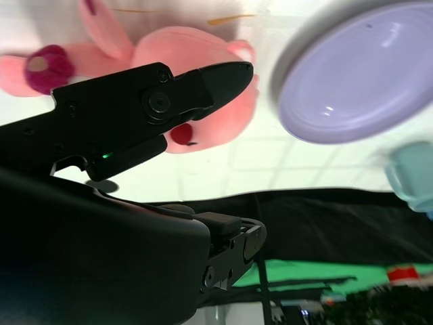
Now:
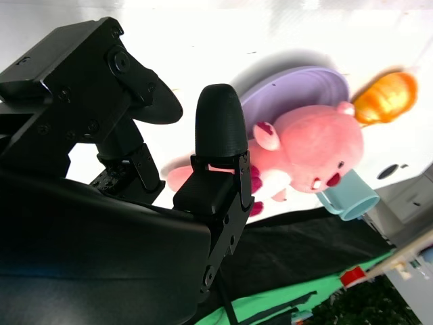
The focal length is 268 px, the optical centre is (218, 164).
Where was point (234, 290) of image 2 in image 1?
[271, 251]
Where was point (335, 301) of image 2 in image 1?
[374, 297]
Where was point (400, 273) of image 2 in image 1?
out of view
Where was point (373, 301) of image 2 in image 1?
[418, 309]
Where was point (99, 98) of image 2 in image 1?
on the gripper
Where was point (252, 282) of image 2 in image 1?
[291, 248]
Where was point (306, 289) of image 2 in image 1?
[346, 272]
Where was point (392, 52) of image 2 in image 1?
out of view
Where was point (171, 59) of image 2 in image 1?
out of view
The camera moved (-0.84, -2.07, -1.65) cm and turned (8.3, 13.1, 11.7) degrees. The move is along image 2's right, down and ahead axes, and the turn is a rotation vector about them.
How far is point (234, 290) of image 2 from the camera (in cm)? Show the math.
Same point in image 1: (271, 251)
Lens distortion: small
Without the rotation = (271, 251) rotated by (-8.3, -13.1, -11.7) degrees = (232, 286)
Parallax in y = 286 - 290 = -4 px, too small to triangulate
Depth ~ 78.9 cm
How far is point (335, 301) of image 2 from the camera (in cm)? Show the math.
Same point in image 1: (374, 297)
Lens distortion: small
Without the rotation = (374, 297) rotated by (-8.3, -13.1, -11.7) degrees = (334, 302)
Parallax in x = 334 - 335 = -1 px, too small to triangulate
Depth ~ 418.5 cm
